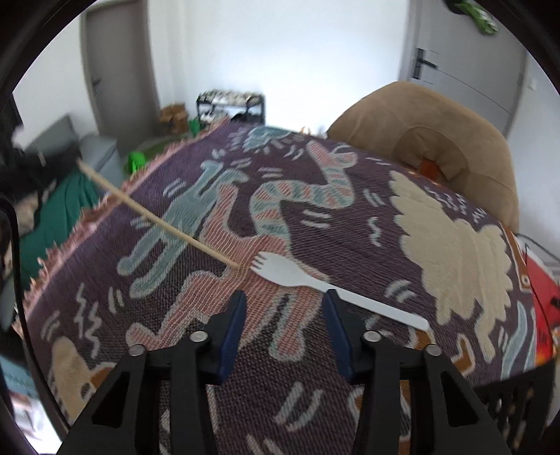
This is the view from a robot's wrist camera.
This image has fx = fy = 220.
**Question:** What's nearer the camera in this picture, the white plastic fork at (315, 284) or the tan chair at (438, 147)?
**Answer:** the white plastic fork

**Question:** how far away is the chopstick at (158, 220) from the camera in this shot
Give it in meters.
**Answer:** ~0.235 meters

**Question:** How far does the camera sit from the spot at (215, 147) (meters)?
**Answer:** ~0.351 meters

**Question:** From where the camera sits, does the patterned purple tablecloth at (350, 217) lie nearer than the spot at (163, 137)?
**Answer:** yes

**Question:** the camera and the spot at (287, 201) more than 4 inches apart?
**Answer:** yes

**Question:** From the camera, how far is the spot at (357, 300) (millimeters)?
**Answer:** ~181 millimeters

